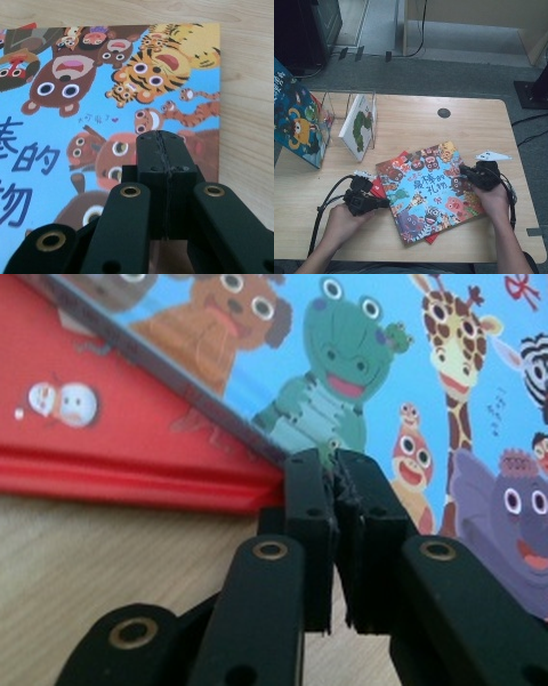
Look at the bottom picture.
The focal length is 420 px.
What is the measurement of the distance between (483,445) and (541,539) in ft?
0.131

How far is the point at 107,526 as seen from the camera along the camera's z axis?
10.1cm

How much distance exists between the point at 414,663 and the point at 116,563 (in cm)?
6.9

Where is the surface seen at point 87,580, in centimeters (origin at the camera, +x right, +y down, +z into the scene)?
(-4.3, 2.3, 9.7)

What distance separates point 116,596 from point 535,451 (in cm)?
15.1

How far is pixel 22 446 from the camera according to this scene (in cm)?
8.6

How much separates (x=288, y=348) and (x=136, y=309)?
0.037 meters

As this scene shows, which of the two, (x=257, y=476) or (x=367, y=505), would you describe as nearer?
(x=367, y=505)

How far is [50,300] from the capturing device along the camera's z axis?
0.310ft

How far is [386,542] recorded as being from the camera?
7.5 centimetres

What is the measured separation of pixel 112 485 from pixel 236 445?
32 mm

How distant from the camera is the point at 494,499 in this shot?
0.138 meters

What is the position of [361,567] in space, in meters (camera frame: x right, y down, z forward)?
(0.016, 0.016, 0.077)

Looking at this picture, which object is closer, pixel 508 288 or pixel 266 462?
pixel 266 462

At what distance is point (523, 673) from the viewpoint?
0.048m

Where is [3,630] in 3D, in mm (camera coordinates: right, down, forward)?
(-56, 31, 88)

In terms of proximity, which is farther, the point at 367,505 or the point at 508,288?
the point at 508,288

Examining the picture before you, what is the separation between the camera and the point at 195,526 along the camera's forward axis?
0.111m

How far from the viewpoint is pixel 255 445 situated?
0.350ft

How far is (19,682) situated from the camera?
0.286 ft

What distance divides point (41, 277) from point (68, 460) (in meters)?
0.040

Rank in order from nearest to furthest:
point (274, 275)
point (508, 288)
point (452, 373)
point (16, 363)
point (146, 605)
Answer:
point (146, 605)
point (16, 363)
point (274, 275)
point (452, 373)
point (508, 288)

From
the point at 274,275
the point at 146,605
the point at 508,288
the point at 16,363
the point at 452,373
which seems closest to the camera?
the point at 146,605
